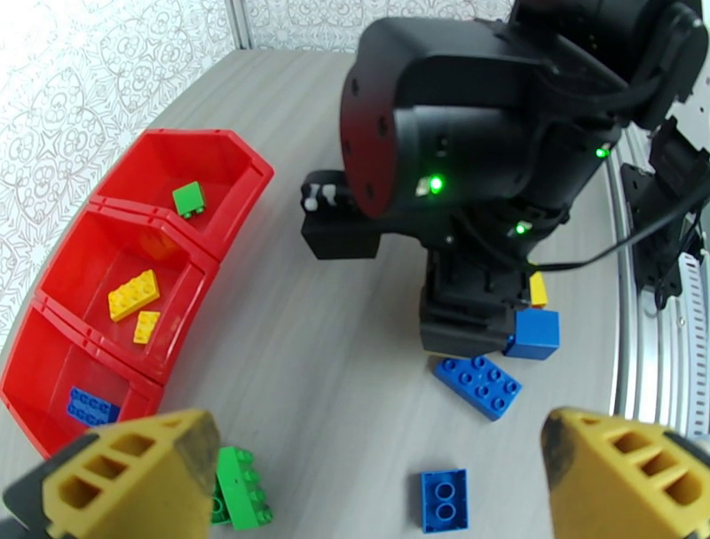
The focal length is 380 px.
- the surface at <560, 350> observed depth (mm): 286
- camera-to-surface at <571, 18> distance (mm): 99
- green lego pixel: <239, 487>
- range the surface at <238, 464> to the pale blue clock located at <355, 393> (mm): Not found
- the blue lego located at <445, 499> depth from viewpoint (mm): 211
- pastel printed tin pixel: Not in this picture
